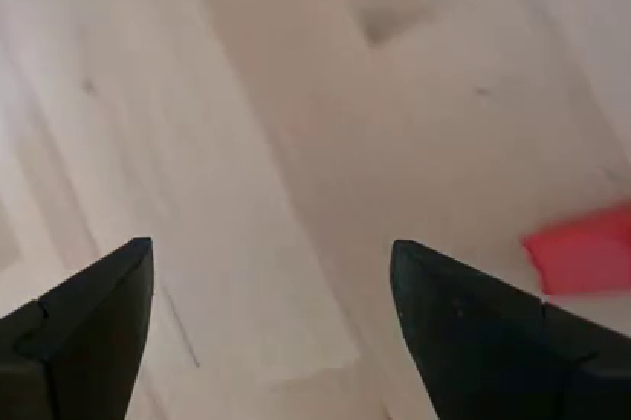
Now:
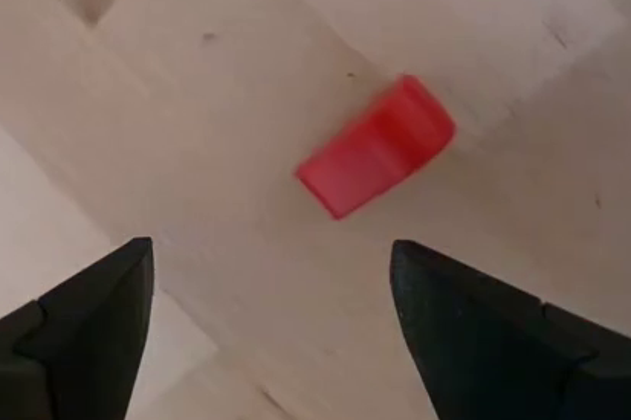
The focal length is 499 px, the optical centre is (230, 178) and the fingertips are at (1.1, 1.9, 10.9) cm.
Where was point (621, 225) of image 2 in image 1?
out of view
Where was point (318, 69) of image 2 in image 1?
[582, 159]
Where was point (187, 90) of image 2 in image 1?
[440, 131]
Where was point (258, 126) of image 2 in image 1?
[501, 187]
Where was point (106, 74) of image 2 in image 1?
[367, 90]
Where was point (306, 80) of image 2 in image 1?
[566, 164]
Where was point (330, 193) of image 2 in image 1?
[552, 270]
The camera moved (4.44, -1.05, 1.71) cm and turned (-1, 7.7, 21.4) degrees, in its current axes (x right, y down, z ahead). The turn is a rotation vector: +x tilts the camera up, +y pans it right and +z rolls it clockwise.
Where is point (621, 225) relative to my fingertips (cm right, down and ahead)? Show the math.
Match in image 1: out of view, so can't triangulate
Estimated depth ≈ 11.7 cm
Right of the camera = (x − centre x) × depth / focal length = (621 − 230) × 11.7 / 499 = 9.2 cm
Down from the camera = (y − centre y) × depth / focal length = (225 − 178) × 11.7 / 499 = 1.1 cm
Offset = (right, down, depth) − fingertips = (9.2, 1.1, 11.7) − (1.1, 1.9, 10.9) = (8.1, -0.8, 0.8) cm
Between the fingers? no
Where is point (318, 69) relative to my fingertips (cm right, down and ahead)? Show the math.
Match in image 1: (582, 159)
Lens distortion: small
Without the rotation = (582, 159) rotated by (1, -7.7, -21.4) degrees = (462, 46)
Parallax in x = 462 − 318 = 144 px
Pixels from centre = 462 − 230 = 232 px
Depth = (focal length × move right − pixels from centre × move ahead) / parallax = (499 × 4.44 − 232 × 1.71) / 144 = (2215.56 − 396.72) / 144 = 1818.84 / 144 = 12.6 cm
Right of the camera = (x − centre x) × depth / focal length = (318 − 230) × 12.6 / 499 = 2.2 cm
Down from the camera = (y − centre y) × depth / focal length = (69 − 178) × 12.6 / 499 = -2.8 cm
Offset = (right, down, depth) − fingertips = (2.2, -2.8, 12.6) − (1.1, 1.9, 10.9) = (1.1, -4.7, 1.7) cm
Between the fingers? no
